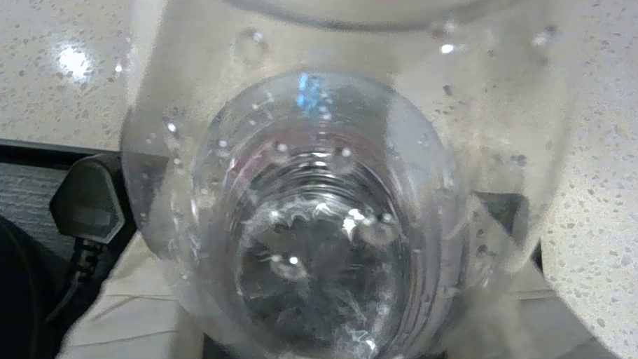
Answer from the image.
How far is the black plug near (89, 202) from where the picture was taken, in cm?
17.1cm, roughly.

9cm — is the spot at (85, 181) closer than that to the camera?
Nope

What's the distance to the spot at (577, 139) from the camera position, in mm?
Depth: 221mm.

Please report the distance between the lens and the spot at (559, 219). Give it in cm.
Close to 20.5cm.

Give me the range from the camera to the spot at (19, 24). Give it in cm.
I'd say 24.1cm.

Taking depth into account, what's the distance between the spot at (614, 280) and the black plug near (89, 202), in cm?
Somewhere around 21.4cm.

